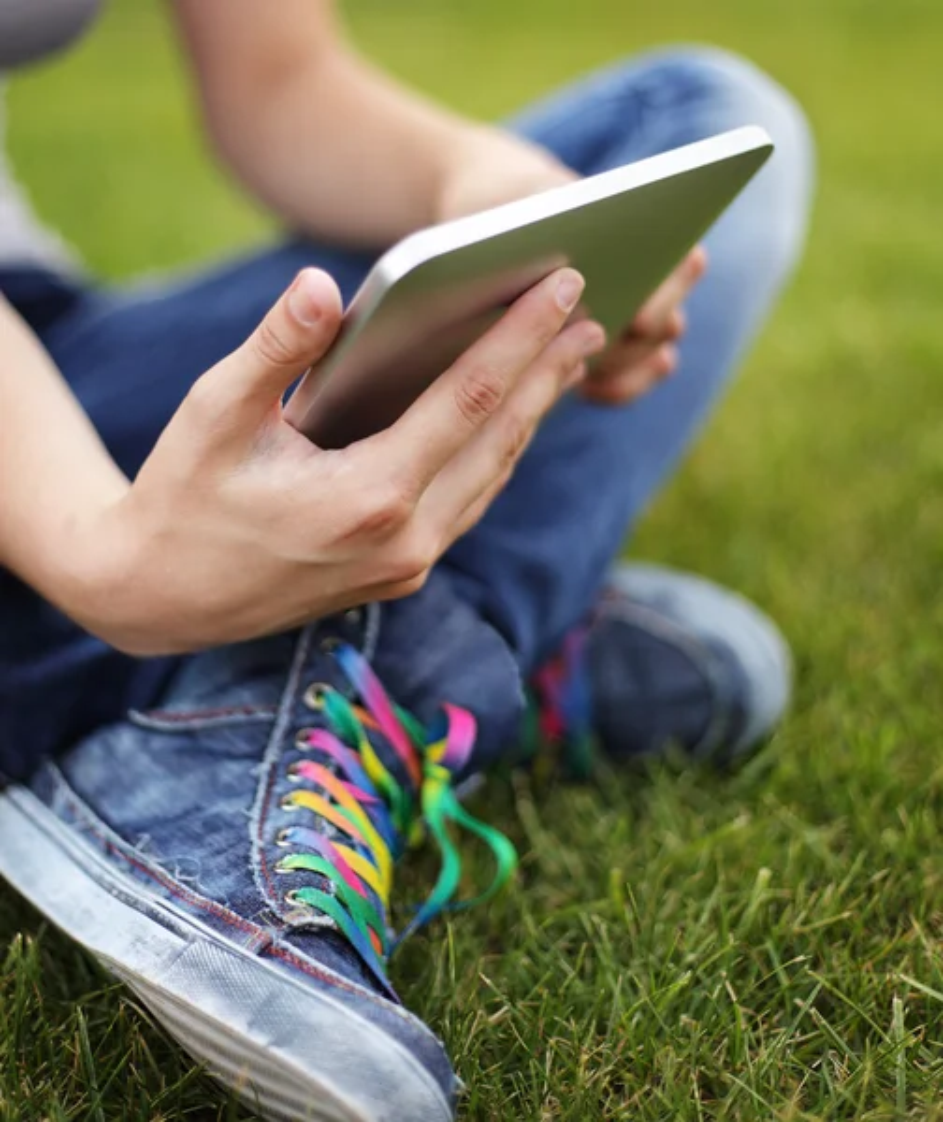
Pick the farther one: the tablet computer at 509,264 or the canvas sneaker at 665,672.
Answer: canvas sneaker
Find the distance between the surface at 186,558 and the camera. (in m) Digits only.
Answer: 0.727
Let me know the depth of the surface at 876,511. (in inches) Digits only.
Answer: 47.6
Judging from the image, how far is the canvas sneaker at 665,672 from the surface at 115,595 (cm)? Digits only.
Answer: 31.7
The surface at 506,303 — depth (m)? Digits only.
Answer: 0.742
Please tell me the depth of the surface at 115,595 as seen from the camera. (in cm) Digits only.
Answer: 74.1
